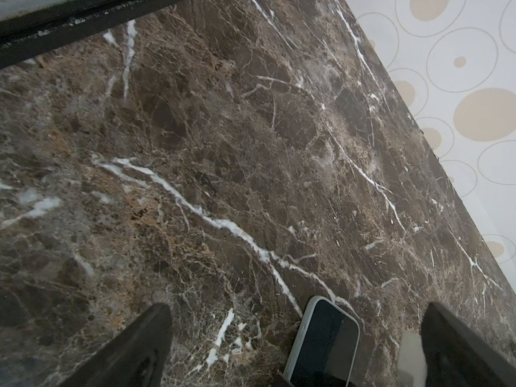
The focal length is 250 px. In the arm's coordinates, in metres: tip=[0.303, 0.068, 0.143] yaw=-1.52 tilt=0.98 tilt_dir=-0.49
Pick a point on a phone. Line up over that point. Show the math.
Phone: pixel (327, 339)
Going straight down, the gripper lands at: (190, 290)
Gap right in the picture ≈ 0.135 m
Gap up in the picture ≈ -0.049 m
Picture right, in the arm's axes = (cos(yaw), sin(yaw)) = (cos(-1.52), sin(-1.52)) = (0.051, -0.999)
Picture up, in the arm's axes = (-sin(yaw), cos(yaw)) = (0.999, 0.051)
Move = gap right × picture right + gap up × picture up = 0.135 × (0.051, -0.999) + (-0.049) × (0.999, 0.051) = (-0.042, -0.137) m
Goal = tip + move = (0.303, 0.068) + (-0.042, -0.137) = (0.261, -0.069) m
Length of the move = √((-0.042)² + (-0.137)²) = 0.143 m
Lined up to begin with (within 0.02 m)? 0.143 ≥ 0.02, so no
